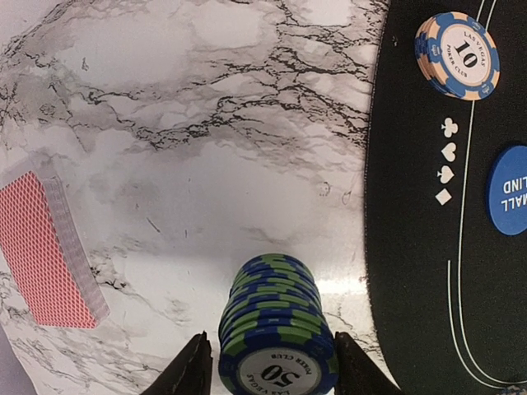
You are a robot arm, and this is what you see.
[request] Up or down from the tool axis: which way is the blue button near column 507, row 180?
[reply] Up
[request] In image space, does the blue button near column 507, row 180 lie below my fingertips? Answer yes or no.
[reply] No
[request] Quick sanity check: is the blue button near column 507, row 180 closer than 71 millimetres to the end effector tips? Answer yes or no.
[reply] No
